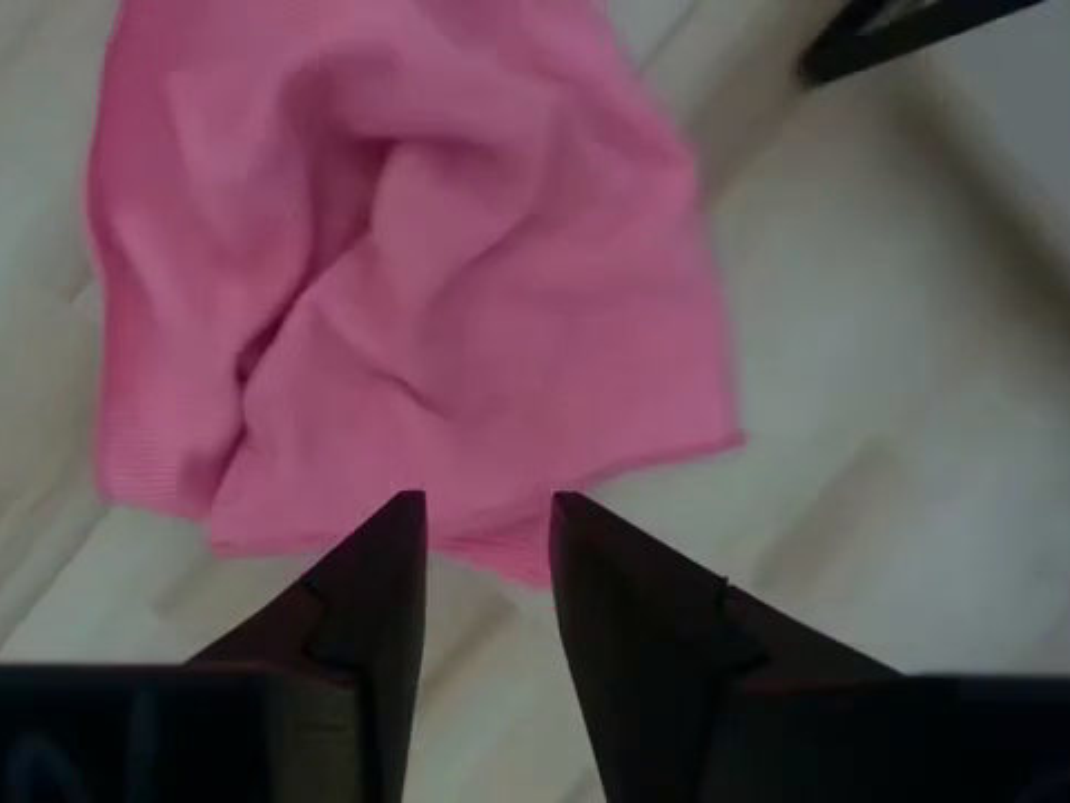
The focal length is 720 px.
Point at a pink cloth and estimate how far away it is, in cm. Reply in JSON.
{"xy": [413, 308], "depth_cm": 20.8}
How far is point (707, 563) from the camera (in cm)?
27.8
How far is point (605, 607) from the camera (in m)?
0.082
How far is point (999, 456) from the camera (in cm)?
28.9
